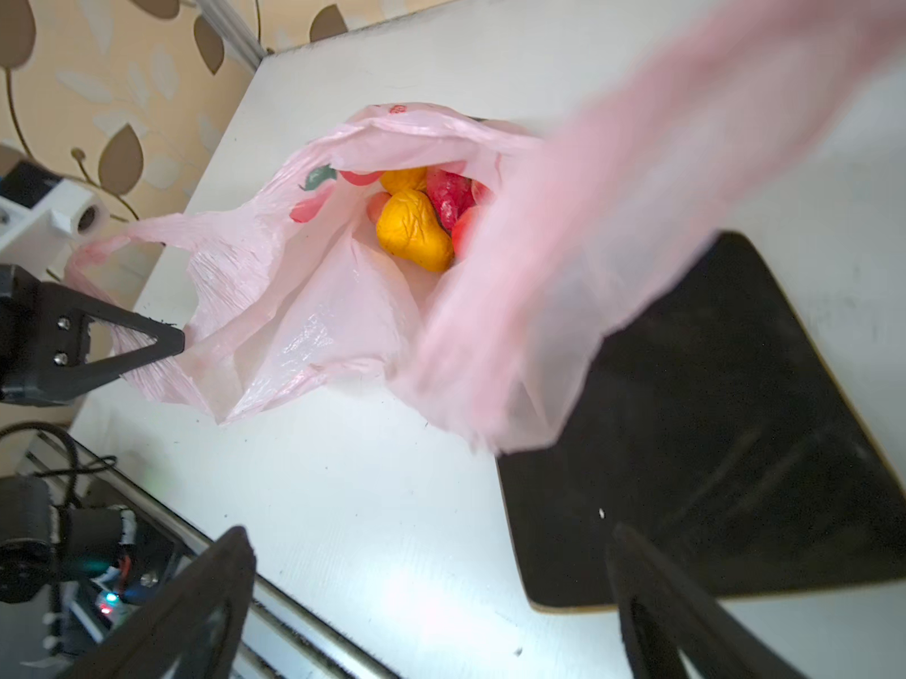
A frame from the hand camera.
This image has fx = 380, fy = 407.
| the yellow fruit seen at column 412, row 236 width | 2.8 in. |
